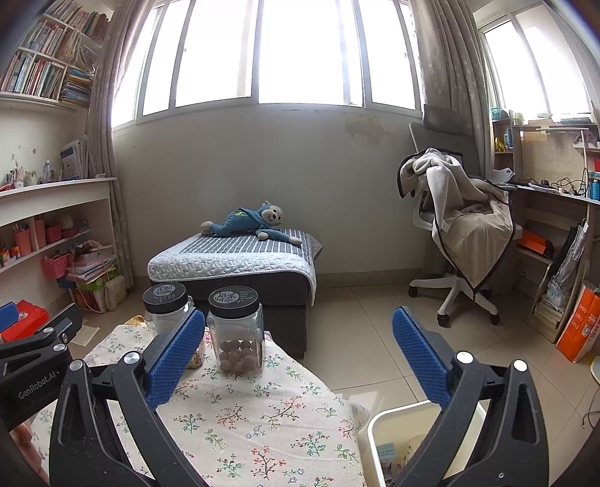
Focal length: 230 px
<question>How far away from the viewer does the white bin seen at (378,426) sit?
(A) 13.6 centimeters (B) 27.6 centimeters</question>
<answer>(B) 27.6 centimeters</answer>
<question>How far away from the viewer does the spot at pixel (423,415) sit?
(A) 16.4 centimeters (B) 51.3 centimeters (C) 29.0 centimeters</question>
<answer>(C) 29.0 centimeters</answer>
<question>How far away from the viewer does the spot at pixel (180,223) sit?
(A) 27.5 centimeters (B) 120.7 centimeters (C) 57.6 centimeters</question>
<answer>(B) 120.7 centimeters</answer>
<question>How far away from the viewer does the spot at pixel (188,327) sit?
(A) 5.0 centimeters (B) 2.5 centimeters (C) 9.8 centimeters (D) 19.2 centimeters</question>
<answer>(C) 9.8 centimeters</answer>
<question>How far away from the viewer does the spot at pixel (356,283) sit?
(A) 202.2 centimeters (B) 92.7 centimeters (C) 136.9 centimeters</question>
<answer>(C) 136.9 centimeters</answer>
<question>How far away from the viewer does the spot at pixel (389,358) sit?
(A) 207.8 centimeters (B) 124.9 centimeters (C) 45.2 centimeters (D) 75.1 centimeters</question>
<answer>(D) 75.1 centimeters</answer>
